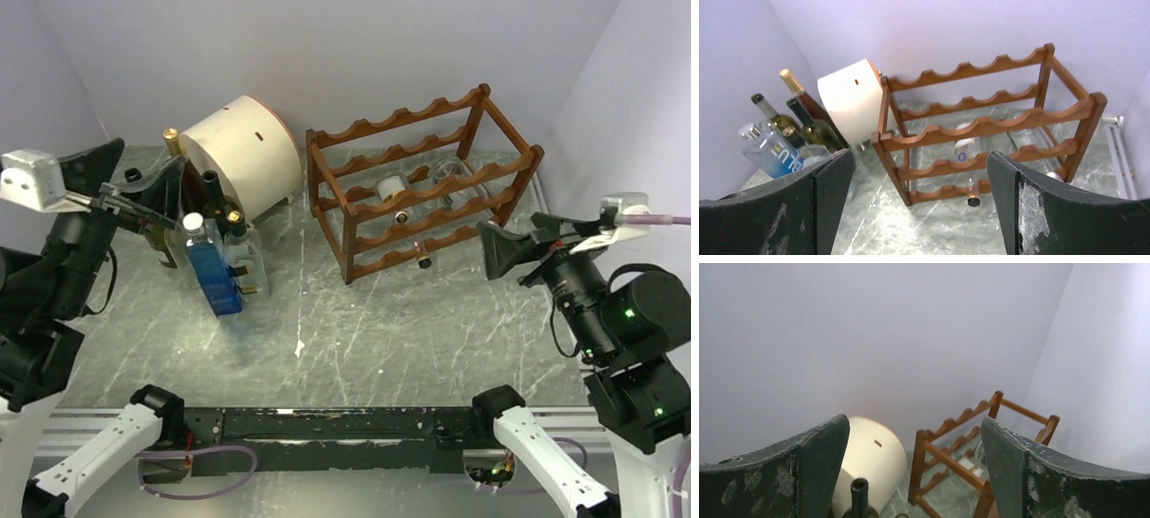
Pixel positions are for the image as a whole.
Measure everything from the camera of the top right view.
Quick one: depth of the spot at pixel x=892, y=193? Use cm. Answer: 65.6 centimeters.
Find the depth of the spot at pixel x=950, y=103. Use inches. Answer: 35.2 inches.
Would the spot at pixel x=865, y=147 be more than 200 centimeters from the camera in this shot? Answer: Nope.
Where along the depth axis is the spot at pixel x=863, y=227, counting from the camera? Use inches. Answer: 23.6 inches.
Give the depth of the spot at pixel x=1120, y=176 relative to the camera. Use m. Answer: 0.567 meters.
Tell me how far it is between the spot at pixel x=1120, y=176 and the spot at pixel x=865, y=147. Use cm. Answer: 73.7 centimeters.
